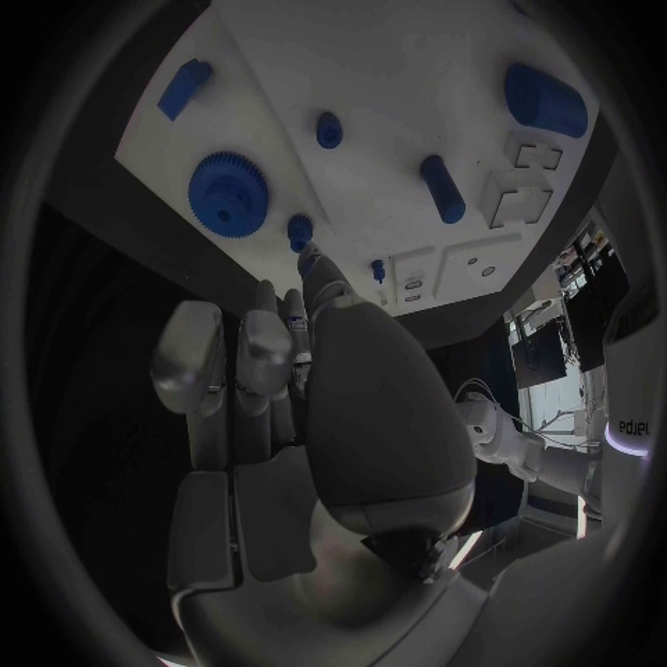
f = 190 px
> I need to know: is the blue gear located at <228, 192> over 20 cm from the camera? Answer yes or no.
no
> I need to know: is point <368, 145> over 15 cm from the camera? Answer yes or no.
no
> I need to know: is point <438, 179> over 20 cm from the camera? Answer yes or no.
no
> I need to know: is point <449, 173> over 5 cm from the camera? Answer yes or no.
yes
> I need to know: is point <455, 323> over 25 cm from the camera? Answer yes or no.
yes
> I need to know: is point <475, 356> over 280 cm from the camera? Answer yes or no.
no
